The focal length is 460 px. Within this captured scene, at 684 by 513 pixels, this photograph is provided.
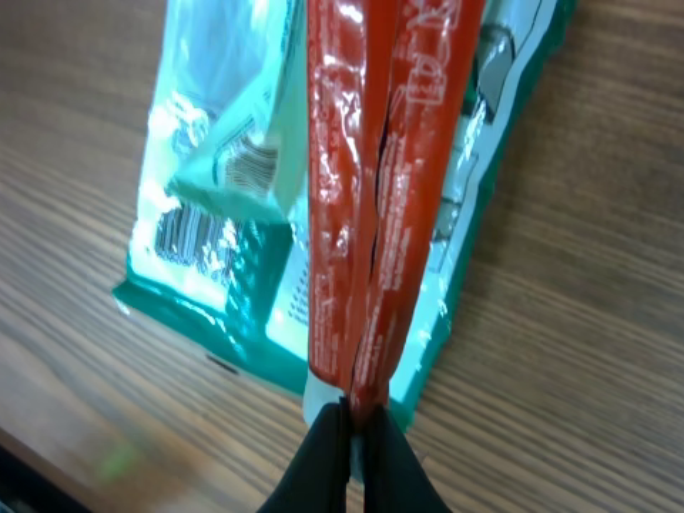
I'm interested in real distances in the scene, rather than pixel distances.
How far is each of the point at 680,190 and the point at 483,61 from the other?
0.219 feet

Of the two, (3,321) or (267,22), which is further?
(3,321)

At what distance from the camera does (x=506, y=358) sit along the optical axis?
0.533 ft

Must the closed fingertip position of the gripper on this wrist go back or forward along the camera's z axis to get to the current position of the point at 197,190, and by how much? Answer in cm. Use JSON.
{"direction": "forward", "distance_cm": 4.8}

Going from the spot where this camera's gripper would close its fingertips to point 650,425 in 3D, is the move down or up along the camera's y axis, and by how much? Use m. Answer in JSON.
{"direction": "down", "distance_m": 0.021}

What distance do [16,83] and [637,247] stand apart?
276 millimetres

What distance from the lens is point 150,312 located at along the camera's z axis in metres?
0.20

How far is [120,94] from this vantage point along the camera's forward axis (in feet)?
0.66

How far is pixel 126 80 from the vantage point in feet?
0.65

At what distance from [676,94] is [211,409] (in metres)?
0.23

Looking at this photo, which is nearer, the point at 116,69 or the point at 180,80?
the point at 180,80

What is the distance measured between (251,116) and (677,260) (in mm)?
129

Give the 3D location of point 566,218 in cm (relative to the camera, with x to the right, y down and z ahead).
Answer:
(7.0, -1.2, 14.1)

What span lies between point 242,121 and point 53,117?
0.15m

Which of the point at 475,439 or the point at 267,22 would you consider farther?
the point at 475,439

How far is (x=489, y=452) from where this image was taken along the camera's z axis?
0.578ft

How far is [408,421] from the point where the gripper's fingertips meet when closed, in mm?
92

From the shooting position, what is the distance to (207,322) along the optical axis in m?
0.20

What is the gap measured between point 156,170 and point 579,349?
0.17 meters

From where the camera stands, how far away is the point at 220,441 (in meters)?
0.24

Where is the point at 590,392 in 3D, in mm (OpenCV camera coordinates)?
(85, 46, 153)

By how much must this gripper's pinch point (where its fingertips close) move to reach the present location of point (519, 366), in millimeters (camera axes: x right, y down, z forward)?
(60, 4, 66)

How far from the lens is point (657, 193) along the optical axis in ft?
0.42

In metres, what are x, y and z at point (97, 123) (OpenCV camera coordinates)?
(-0.111, -0.061, 0.213)

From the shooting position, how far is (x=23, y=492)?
0.33 meters

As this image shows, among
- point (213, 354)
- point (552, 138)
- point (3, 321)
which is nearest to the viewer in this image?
point (552, 138)

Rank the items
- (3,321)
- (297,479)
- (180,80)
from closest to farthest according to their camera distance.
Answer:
(297,479) < (180,80) < (3,321)
